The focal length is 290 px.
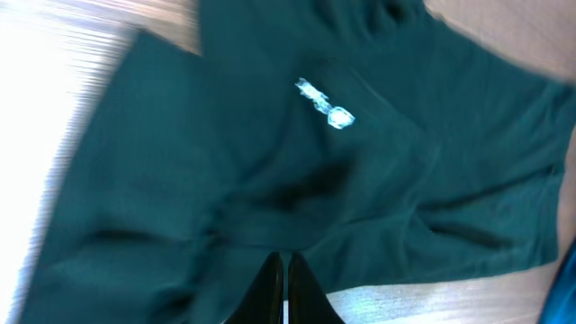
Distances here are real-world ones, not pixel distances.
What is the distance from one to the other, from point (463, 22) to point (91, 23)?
332 millimetres

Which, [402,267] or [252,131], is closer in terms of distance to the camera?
[252,131]

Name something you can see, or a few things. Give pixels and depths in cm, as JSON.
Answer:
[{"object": "logo", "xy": [326, 103], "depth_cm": 24.0}]

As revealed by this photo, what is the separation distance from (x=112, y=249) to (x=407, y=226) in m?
0.268

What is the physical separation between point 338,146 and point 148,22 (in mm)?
165

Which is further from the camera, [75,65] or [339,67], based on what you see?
[339,67]

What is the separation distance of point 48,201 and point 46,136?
38 mm

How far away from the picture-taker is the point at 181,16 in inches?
7.38

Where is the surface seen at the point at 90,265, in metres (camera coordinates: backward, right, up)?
(-0.183, -0.126, -0.065)

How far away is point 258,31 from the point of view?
209mm

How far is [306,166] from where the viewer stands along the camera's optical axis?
24.2 cm

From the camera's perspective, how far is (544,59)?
38.0 cm

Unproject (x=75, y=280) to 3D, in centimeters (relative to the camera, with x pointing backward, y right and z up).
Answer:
(-18.1, -13.4, -7.4)

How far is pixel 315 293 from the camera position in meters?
0.066

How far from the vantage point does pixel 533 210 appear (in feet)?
1.401

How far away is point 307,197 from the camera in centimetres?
24.6

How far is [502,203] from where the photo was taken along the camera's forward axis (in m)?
0.386

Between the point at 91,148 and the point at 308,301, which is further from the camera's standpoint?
the point at 91,148
